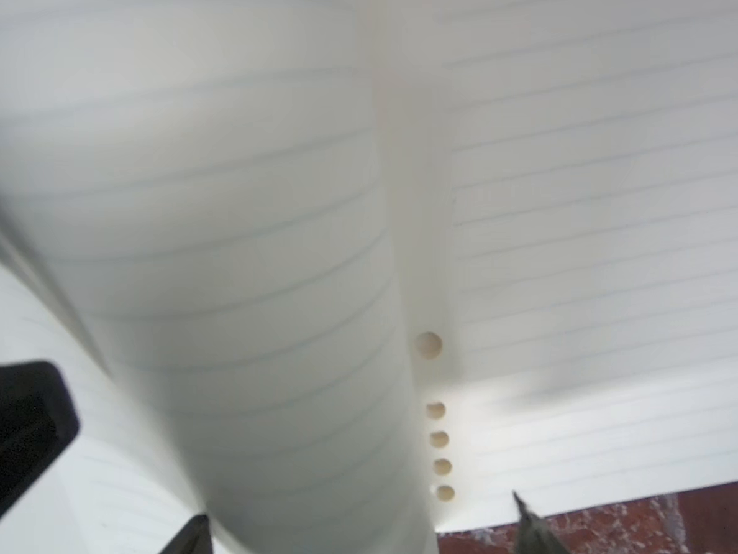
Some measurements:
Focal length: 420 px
Input: In this photo, with respect to the lined page at <705, 157>, does the notebook at <428, 225> appear left or right?
[A] right
[B] left
Output: B
Input: Moving 8 cm along the pointing direction, do the gripper's fingertips overshoot the notebook at <428, 225>?
[A] No
[B] Yes
Output: B
